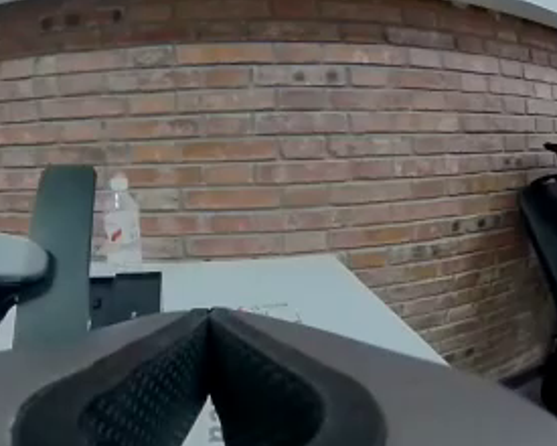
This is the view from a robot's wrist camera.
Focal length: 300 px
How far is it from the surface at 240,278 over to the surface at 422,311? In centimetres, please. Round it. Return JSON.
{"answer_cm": 62}

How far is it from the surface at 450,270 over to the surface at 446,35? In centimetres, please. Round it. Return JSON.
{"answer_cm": 70}

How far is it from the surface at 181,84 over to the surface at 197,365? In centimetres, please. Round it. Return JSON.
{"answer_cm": 69}

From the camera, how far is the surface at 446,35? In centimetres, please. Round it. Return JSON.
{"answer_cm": 77}

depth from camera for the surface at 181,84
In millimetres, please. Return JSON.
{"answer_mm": 648}

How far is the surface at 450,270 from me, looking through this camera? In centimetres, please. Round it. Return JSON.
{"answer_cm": 95}

